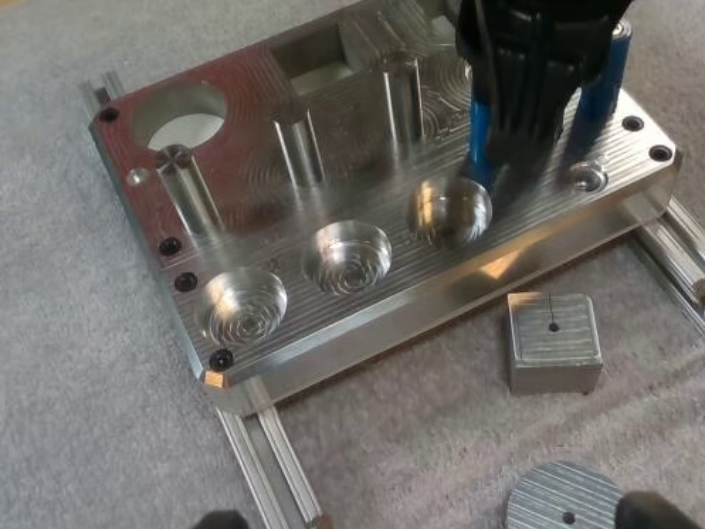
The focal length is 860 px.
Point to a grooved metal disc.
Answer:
[562,522]

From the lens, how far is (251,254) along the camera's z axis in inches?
15.77

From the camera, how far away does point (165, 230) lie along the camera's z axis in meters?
0.41

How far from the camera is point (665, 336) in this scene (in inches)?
16.27

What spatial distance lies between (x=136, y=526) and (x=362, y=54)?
26.4cm

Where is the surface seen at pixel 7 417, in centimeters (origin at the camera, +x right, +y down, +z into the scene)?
(-16.9, 7.6, 43.6)

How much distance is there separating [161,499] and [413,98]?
0.722ft

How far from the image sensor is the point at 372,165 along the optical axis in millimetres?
422

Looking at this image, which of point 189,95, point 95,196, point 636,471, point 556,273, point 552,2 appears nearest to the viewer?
point 552,2

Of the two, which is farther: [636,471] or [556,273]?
[556,273]

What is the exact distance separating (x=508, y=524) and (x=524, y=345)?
82mm

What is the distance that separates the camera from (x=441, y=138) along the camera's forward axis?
1.398 ft

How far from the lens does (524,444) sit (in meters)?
0.39

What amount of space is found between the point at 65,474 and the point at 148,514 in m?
0.05

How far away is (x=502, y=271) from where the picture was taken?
15.74 inches

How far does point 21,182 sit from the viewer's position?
52.3 cm

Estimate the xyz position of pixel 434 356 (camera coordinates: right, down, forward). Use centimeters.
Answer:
(4.1, 4.6, 42.4)

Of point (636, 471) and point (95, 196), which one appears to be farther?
point (95, 196)
